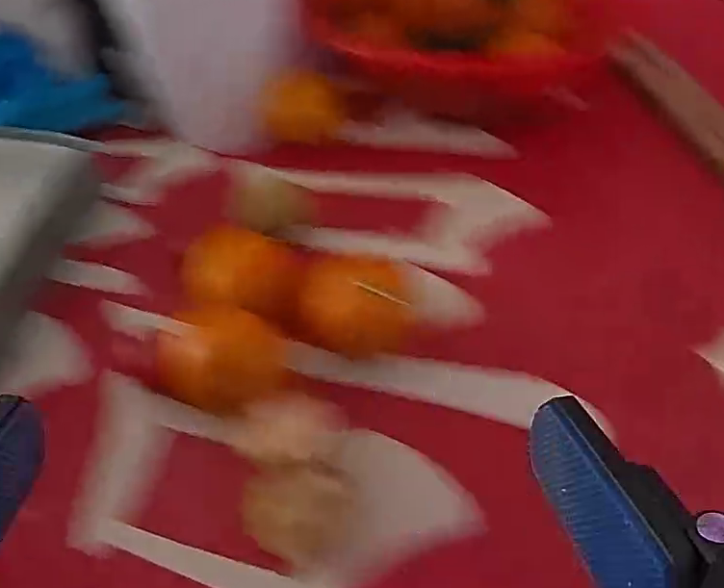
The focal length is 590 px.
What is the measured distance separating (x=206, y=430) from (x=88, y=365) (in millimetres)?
61

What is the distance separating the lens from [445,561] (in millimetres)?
164

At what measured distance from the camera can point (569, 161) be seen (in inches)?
9.71

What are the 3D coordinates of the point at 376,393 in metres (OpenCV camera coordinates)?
(0.005, 0.033, 0.199)

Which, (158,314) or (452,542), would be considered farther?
(158,314)

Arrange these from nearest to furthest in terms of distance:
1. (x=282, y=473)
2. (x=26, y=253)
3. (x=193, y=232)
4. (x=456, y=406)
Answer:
1. (x=282, y=473)
2. (x=456, y=406)
3. (x=26, y=253)
4. (x=193, y=232)

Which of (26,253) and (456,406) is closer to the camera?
(456,406)

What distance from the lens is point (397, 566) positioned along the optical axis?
16.5 cm

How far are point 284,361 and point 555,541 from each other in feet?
0.333

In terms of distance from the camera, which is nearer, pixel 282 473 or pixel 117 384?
pixel 282 473

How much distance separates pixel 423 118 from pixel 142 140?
148 millimetres

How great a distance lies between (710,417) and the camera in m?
0.176

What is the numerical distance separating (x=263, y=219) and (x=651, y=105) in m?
0.198

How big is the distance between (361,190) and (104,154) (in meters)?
0.147

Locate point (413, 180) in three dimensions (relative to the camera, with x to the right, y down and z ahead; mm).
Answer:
(23, -48, 252)

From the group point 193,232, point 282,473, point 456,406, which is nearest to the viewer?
point 282,473

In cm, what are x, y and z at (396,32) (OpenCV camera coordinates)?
(1.8, -11.8, 25.2)

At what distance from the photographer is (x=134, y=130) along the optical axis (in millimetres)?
300

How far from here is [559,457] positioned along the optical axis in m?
0.106

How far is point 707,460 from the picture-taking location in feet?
0.549

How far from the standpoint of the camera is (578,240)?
223 millimetres

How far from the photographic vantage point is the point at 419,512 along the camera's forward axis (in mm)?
174

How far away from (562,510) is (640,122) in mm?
216
